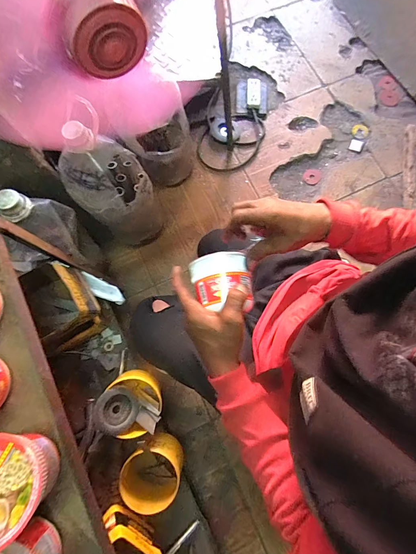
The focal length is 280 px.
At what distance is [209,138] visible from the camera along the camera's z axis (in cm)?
90.4

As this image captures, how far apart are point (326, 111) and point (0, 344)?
3.383 ft

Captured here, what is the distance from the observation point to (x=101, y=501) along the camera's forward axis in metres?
0.558

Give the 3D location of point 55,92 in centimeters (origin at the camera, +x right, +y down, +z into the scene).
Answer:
(-23.4, -28.6, 45.8)

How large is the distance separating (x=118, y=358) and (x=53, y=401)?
307 mm

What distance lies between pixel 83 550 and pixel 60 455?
0.347ft

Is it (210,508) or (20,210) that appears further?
(210,508)

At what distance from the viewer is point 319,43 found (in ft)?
3.084

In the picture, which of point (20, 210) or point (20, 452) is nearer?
point (20, 452)

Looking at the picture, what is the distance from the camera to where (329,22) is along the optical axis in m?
0.937

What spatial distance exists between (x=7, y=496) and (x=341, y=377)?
1.035 ft

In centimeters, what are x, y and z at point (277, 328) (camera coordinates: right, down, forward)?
(12.3, 8.8, 48.2)

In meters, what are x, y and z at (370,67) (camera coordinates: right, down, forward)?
(0.538, -0.692, 0.900)

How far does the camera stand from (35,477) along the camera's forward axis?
0.275 meters

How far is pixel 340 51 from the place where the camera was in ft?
3.020

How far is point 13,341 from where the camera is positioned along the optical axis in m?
0.368

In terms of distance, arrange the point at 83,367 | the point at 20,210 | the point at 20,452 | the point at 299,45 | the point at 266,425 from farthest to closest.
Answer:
the point at 299,45, the point at 83,367, the point at 20,210, the point at 266,425, the point at 20,452

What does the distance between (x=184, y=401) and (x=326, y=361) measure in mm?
573

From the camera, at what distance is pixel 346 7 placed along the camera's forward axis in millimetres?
915

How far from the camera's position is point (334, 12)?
36.80 inches

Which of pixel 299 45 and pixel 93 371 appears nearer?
pixel 93 371

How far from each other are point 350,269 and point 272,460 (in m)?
0.345

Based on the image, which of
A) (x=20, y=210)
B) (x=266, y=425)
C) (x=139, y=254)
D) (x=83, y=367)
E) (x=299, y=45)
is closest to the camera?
(x=266, y=425)
